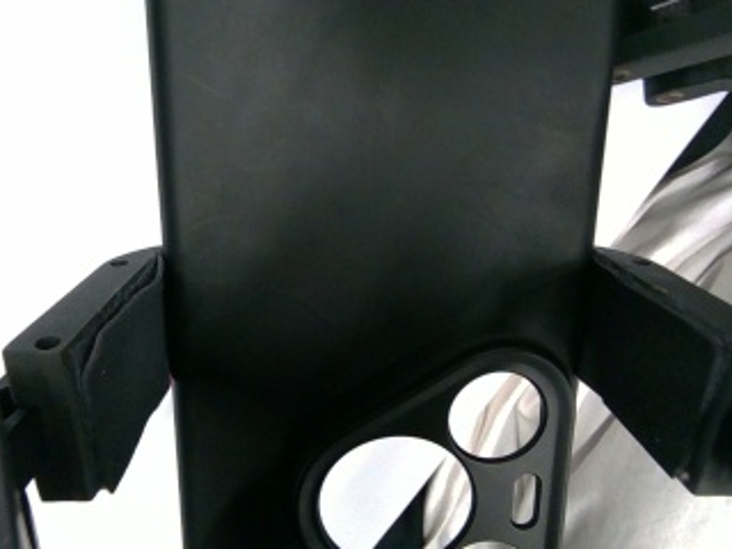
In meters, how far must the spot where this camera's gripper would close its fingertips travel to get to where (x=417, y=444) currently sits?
0.128

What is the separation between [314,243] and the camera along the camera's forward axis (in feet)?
0.257

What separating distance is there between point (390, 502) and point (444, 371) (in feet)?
0.544

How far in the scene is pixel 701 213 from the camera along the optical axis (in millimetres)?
303

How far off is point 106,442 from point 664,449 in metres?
0.076

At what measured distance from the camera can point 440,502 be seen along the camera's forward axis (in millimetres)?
315

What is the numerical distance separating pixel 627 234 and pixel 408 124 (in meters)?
0.271

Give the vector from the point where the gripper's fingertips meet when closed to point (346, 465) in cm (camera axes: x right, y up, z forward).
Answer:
(-1.3, -7.5, 9.8)

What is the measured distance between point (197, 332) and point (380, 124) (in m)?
0.044

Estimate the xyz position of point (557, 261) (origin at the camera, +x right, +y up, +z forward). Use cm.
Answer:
(3.1, 0.2, 8.3)

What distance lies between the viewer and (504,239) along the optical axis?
0.265 feet

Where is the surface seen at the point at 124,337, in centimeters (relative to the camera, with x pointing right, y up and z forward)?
(-3.4, -0.9, 6.8)

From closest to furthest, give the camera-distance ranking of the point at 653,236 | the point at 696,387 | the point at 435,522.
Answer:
the point at 696,387
the point at 653,236
the point at 435,522

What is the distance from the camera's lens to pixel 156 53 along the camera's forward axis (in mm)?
72

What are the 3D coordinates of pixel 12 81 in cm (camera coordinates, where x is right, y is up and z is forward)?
(-10.2, 5.6, 13.6)

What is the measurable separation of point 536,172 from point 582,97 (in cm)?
1.3

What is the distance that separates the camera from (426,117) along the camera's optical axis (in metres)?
0.076

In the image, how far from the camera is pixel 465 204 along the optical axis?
0.079 m

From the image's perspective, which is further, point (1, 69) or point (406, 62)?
point (1, 69)

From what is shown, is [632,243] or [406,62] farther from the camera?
[632,243]

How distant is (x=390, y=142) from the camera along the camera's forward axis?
7.6 centimetres

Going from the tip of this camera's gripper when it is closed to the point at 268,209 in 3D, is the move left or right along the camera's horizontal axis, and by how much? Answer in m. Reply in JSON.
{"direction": "left", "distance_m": 0.020}

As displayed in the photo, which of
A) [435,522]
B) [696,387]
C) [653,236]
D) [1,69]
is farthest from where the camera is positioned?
[435,522]

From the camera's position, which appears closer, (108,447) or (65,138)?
(108,447)

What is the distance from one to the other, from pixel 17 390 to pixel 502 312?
0.070 metres

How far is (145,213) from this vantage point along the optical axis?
0.157 m

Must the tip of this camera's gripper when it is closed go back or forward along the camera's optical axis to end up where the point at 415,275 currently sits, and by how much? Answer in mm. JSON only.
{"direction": "back", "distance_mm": 32}
